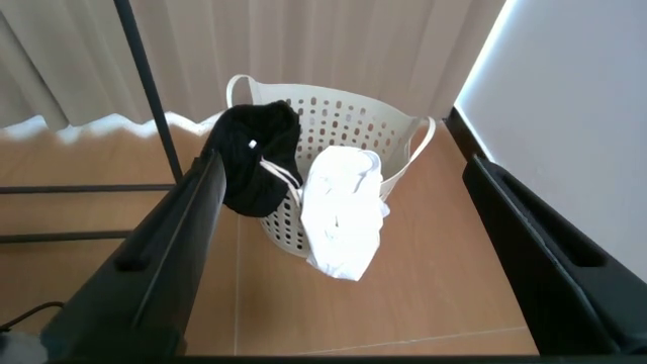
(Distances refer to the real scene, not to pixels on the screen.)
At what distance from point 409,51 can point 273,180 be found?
796mm

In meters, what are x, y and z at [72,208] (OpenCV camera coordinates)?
(-0.723, 0.077, 0.942)

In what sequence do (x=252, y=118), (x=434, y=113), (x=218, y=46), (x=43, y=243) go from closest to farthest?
(x=252, y=118), (x=43, y=243), (x=218, y=46), (x=434, y=113)

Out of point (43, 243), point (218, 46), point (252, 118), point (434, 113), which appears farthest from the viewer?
point (434, 113)

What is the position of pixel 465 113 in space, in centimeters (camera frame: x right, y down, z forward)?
(56.7, -26.9, 128.9)

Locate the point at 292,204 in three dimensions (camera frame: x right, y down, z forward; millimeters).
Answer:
(-60, 48, 695)

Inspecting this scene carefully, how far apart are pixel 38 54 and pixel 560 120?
4.807ft

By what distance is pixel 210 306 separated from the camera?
0.801 metres

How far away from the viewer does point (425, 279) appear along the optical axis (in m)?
0.915

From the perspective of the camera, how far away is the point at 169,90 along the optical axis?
3.709 ft

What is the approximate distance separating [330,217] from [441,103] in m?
0.930

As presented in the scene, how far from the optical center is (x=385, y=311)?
2.761 feet

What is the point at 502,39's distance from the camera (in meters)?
1.075

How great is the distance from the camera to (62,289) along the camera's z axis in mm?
793

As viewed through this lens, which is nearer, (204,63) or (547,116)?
(547,116)

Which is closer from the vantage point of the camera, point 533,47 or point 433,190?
point 533,47

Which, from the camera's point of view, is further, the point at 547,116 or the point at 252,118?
the point at 547,116

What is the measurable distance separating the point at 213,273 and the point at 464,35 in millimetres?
1099

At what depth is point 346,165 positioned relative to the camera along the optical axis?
2.263 feet

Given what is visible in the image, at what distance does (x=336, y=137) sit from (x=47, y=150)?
0.962m

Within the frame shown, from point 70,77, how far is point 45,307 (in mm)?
687

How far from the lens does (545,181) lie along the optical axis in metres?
0.923

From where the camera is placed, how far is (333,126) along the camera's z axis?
3.208 ft
